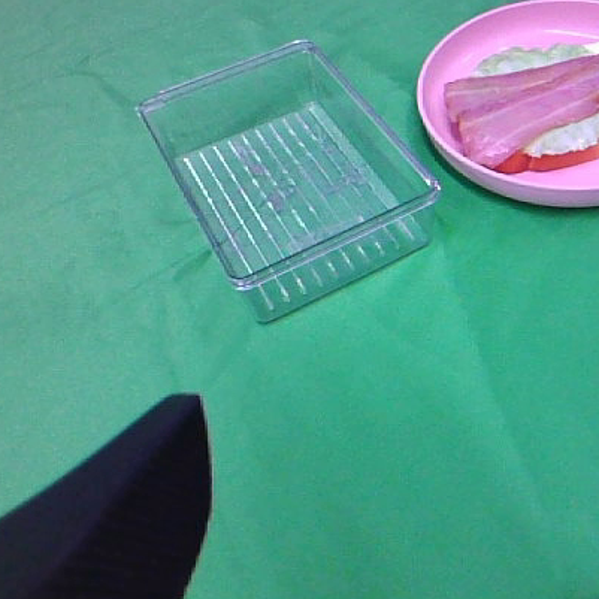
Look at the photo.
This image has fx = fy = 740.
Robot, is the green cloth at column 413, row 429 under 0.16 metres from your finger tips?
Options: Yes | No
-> No
